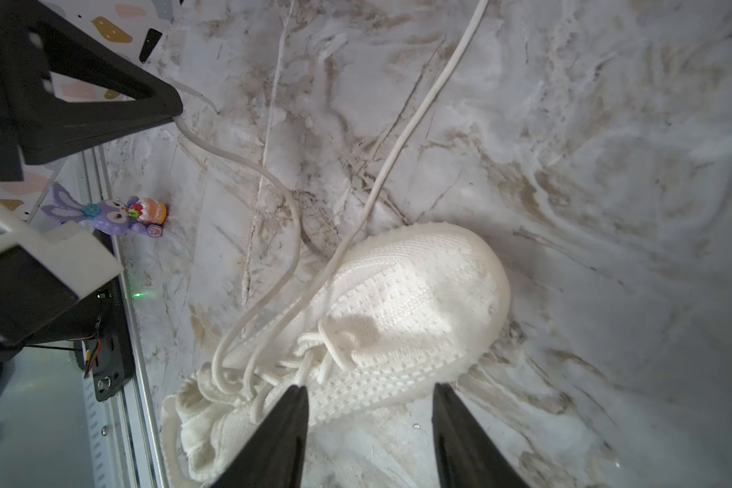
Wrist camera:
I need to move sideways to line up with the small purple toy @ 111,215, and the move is 26.8 cm to the left.
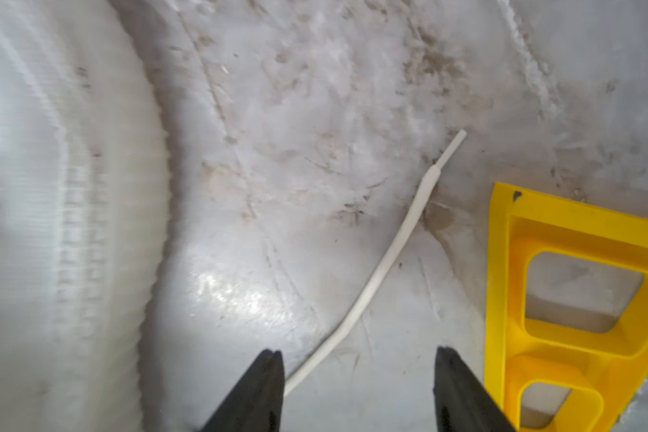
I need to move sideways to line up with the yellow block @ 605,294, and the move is 11.2 cm to the right.
